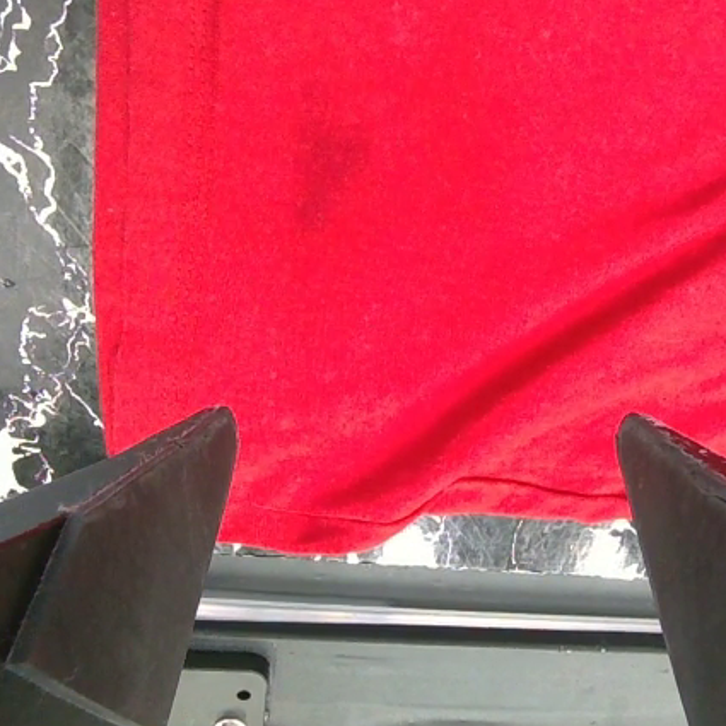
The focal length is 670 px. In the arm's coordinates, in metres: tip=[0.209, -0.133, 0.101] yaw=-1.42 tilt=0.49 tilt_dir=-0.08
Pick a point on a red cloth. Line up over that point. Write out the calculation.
Red cloth: pixel (455, 197)
Where the gripper would land: (398, 302)
Offset right in the picture: about 0.019 m
Offset up in the picture: about 0.036 m
Picture right, in the arm's axes = (cos(yaw), sin(yaw)) = (cos(-1.42), sin(-1.42)) = (0.150, -0.989)
Picture up, in the arm's axes = (-sin(yaw), cos(yaw)) = (0.989, 0.150)
Move = offset right * picture right + offset up * picture up = 0.019 * (0.150, -0.989) + 0.036 * (0.989, 0.150) = (0.038, -0.013) m
Goal = tip + move = (0.209, -0.133) + (0.038, -0.013) = (0.247, -0.146) m
Length of the move = sqrt(0.038^2 + (-0.013)^2) = 0.040 m
Lined up before the move (within 0.02 m)? 0.040 >= 0.02, so no
